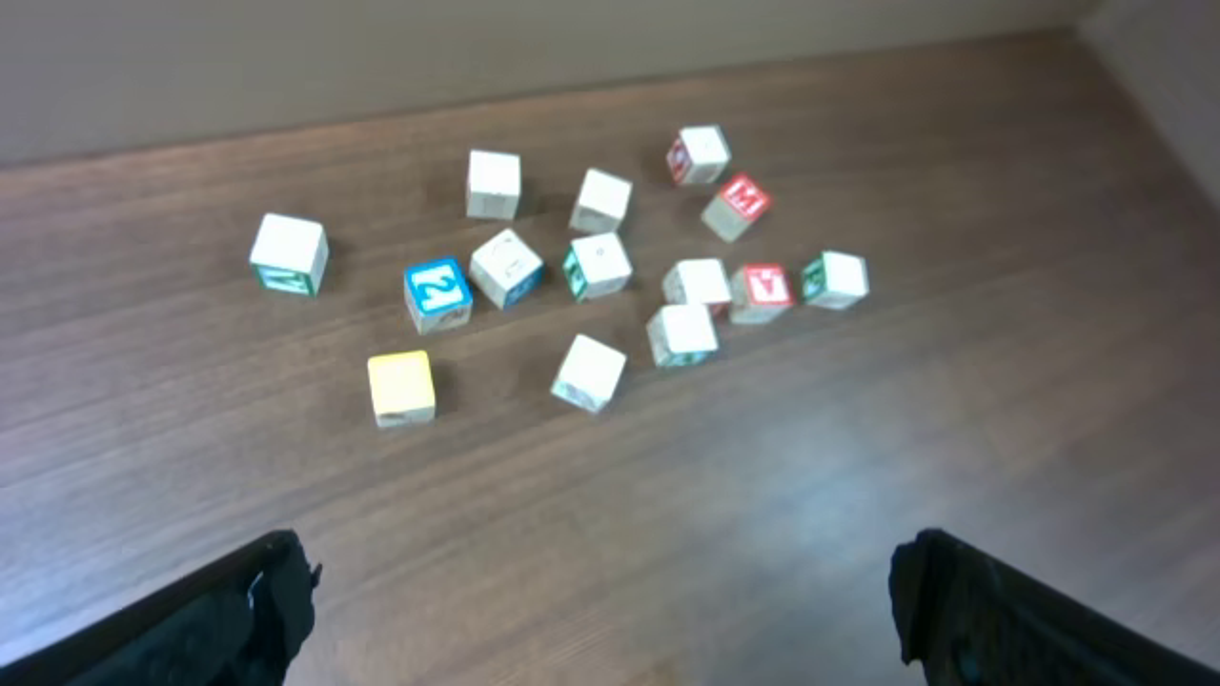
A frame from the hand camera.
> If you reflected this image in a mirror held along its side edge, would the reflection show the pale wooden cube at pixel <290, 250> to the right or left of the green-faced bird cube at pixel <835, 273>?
right
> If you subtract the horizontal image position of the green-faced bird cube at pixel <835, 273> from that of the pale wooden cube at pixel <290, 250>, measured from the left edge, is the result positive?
no
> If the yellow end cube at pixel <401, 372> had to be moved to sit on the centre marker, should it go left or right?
right
